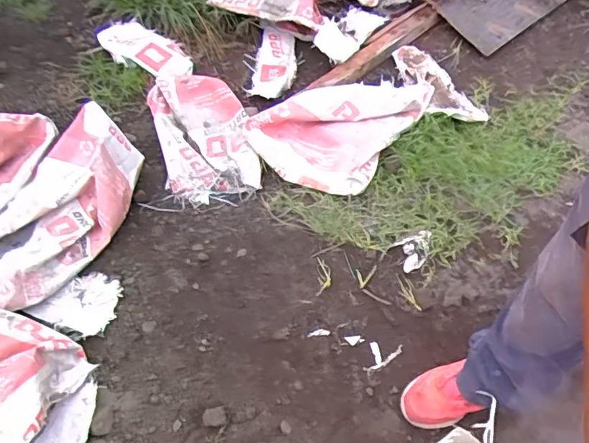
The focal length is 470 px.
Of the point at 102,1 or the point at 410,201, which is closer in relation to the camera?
the point at 410,201

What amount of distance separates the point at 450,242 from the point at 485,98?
1.630 ft

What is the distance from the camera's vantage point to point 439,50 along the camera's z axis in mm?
1440

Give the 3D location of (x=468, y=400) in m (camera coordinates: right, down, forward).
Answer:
(0.323, 0.333, 0.864)

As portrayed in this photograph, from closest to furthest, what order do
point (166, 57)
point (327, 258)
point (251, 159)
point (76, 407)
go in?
point (76, 407) → point (327, 258) → point (251, 159) → point (166, 57)

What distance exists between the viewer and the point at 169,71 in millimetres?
1318

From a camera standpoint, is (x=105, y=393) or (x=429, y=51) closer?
(x=105, y=393)

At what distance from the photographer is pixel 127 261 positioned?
1064 mm

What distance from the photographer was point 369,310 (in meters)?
1.020

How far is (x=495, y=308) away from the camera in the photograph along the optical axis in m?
1.014

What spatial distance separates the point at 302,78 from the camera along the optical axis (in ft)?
4.467

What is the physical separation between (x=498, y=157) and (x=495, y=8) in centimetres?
56.4

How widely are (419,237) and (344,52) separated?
60.4 cm

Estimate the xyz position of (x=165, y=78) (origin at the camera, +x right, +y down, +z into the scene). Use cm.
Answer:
(-35.9, -39.9, 129.7)

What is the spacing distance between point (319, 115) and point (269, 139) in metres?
0.156

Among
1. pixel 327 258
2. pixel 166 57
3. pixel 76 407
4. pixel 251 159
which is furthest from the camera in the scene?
pixel 166 57

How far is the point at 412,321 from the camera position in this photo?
3.314 feet

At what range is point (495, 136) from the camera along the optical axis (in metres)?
1.266

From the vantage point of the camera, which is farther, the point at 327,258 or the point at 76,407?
the point at 327,258

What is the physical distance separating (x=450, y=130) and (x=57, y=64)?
1139 mm

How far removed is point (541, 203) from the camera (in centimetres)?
115.1

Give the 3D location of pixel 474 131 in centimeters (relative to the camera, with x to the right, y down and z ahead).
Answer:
(49.3, -24.5, 127.6)

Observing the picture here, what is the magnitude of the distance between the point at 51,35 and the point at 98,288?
0.845 m
